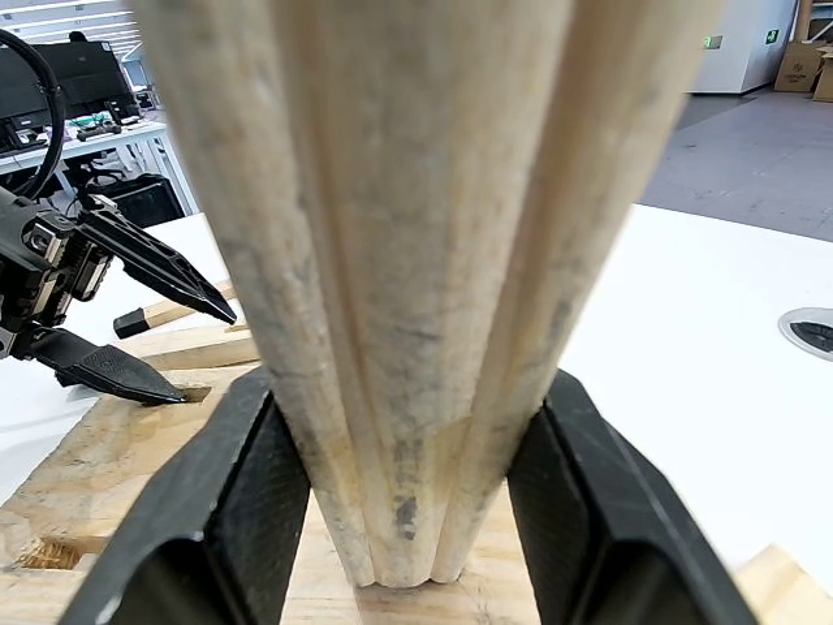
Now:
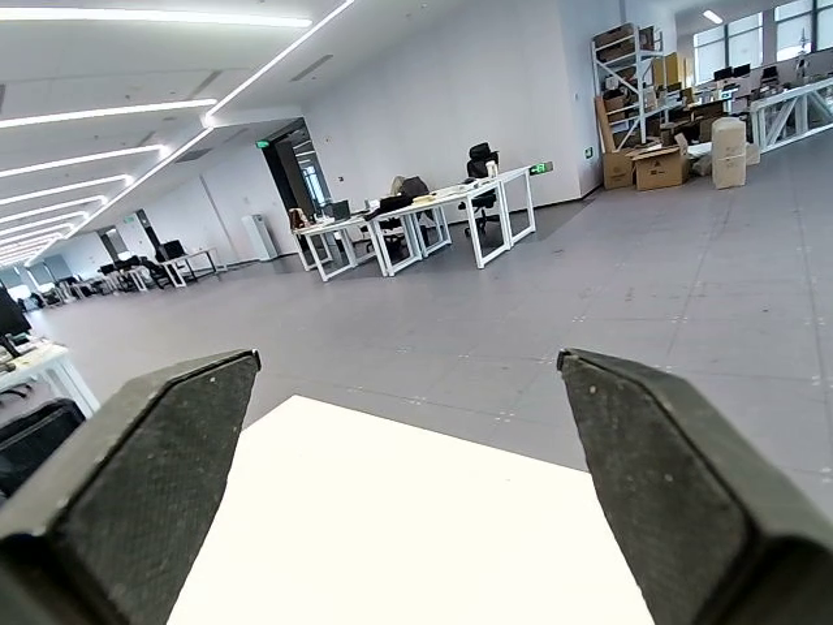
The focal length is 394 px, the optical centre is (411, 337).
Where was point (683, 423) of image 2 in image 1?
on the gripper
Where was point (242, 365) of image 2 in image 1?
on the gripper
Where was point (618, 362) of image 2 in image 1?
on the gripper
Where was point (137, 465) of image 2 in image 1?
on the gripper
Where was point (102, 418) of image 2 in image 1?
on the gripper
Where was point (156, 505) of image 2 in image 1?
on the gripper
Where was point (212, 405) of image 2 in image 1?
on the gripper
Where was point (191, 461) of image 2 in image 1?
on the gripper
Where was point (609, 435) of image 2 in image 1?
on the gripper
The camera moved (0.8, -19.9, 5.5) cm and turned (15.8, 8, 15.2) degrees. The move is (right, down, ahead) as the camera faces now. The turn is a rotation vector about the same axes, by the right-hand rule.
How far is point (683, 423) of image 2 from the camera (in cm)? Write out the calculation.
Match in image 1: it moves with the camera, so can't triangulate
Depth ≈ 6.1 cm
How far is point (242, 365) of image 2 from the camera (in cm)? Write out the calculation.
Match in image 1: it moves with the camera, so can't triangulate
Depth ≈ 9.2 cm
